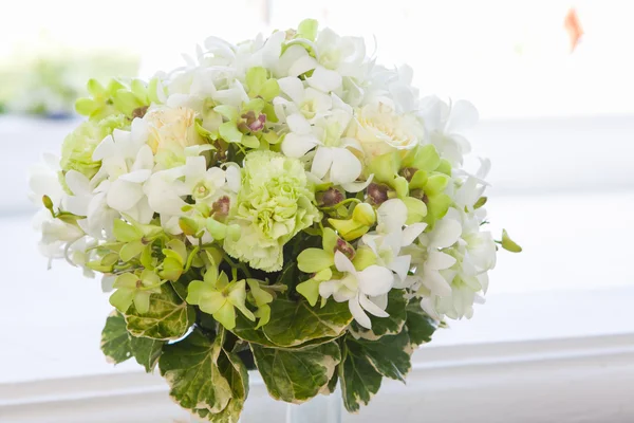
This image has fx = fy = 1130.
[request] Test: the cream rose at 385,129 width greater than 7 centimetres? Write 1 for yes and 0 for no.
[reply] 0
[request] longest dimension the green carnation at 271,208
[reply] I make the green carnation at 271,208 about 6.7 centimetres.
[request] Give the depth of the green and white leaf at 304,322 relative to the camera.
[reply] Close to 69.4 centimetres.
